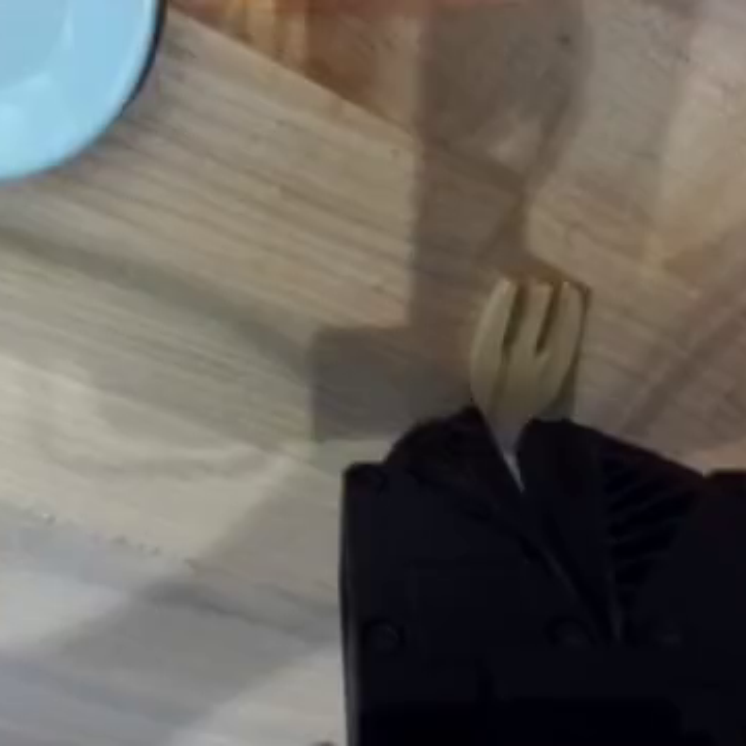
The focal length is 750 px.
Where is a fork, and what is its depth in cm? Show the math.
Pixel: (525, 357)
Opposite edges: (472, 350), (576, 371)
Size in pixels = √((576 - 472)² + (371 - 350)²) = 106 px
True size ≈ 3.0 cm
Distance = focal length × true size / size in pixels = 750 × 3.0 / 106 = 21.2 cm
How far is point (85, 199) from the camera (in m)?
0.170
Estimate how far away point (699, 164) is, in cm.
17.7
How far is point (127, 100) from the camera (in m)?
0.151
